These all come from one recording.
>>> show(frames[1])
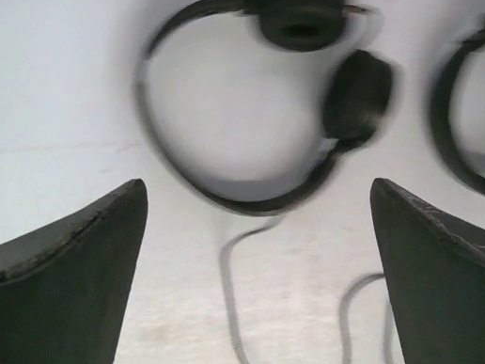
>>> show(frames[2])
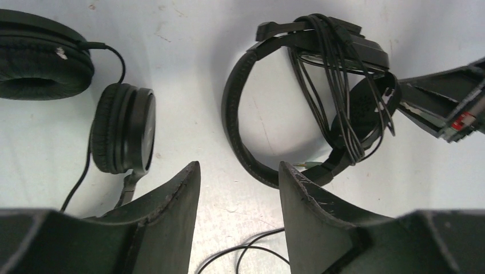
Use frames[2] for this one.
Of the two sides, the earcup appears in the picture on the left.
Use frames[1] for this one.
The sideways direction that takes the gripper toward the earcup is right.
